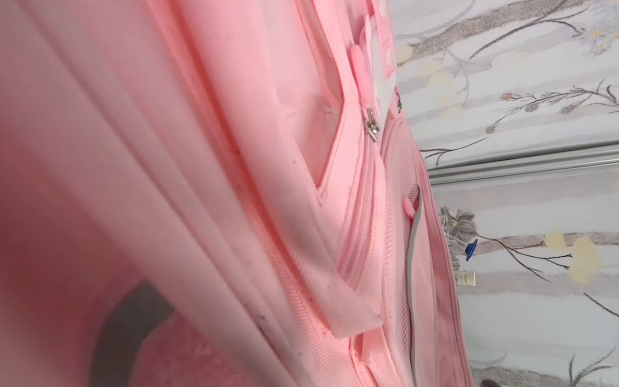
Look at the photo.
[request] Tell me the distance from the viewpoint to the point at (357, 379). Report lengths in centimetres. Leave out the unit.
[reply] 13.3
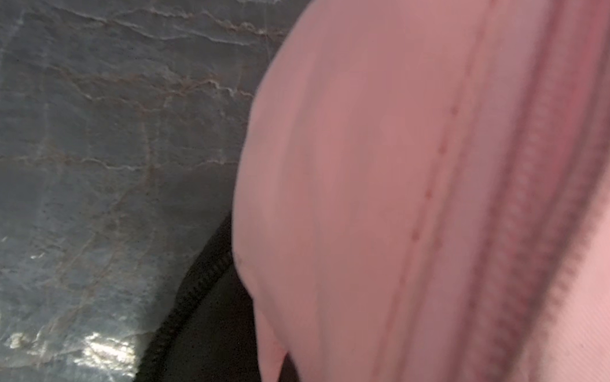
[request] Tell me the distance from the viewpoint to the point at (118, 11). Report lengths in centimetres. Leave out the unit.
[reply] 11.7
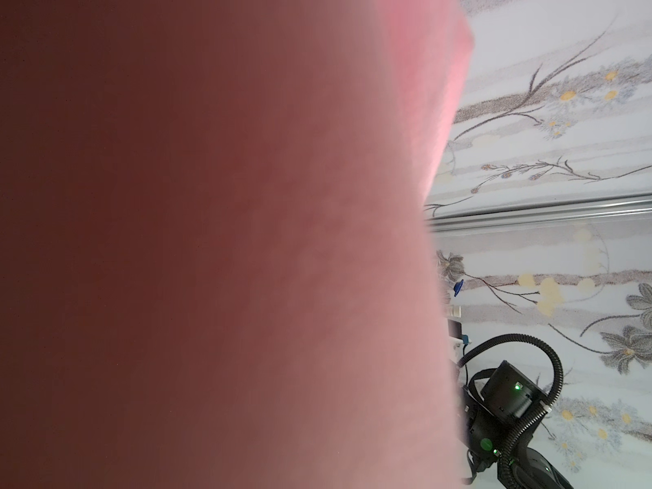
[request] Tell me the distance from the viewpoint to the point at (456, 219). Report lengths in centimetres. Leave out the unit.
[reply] 78.4
